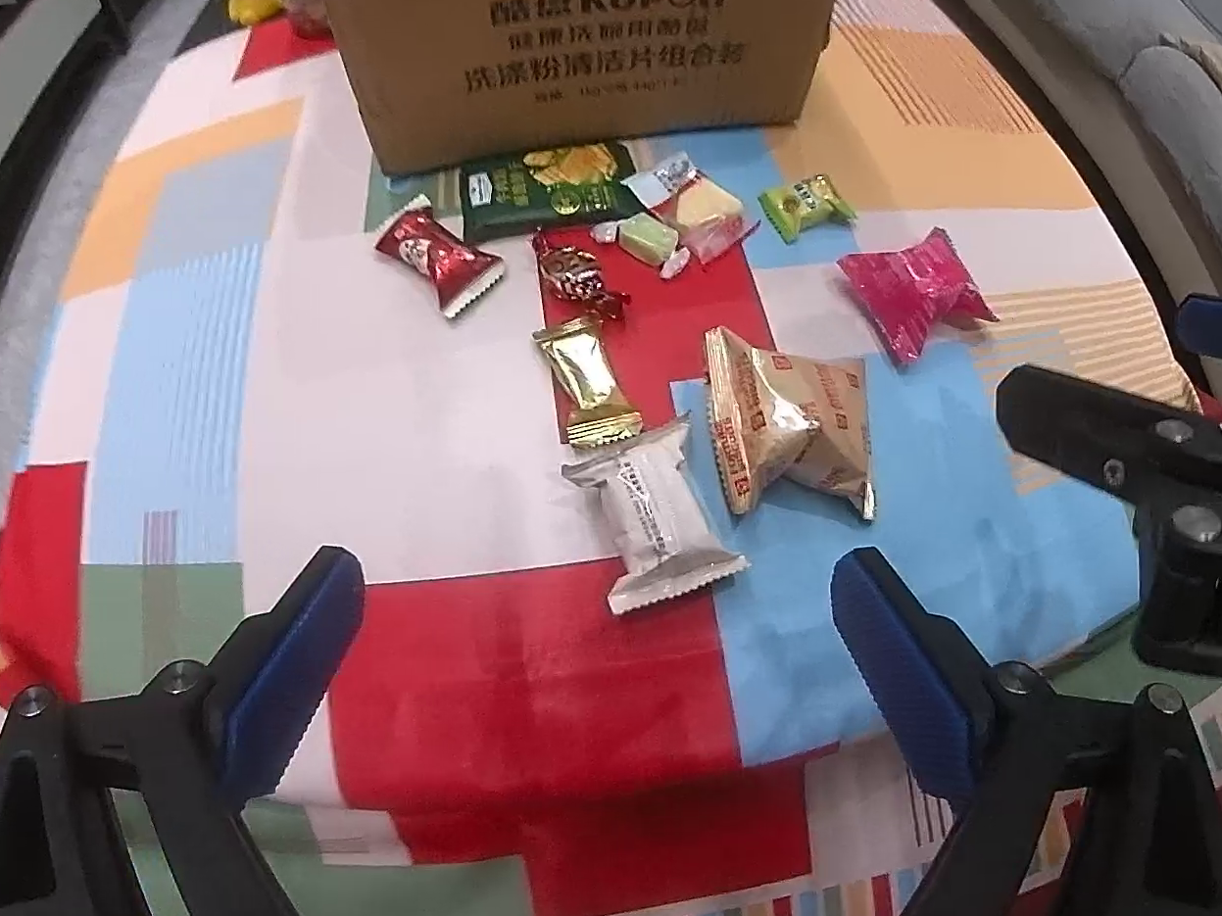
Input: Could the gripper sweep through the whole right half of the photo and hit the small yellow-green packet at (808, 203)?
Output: yes
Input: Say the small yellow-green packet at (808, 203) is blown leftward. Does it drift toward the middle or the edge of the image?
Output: the middle
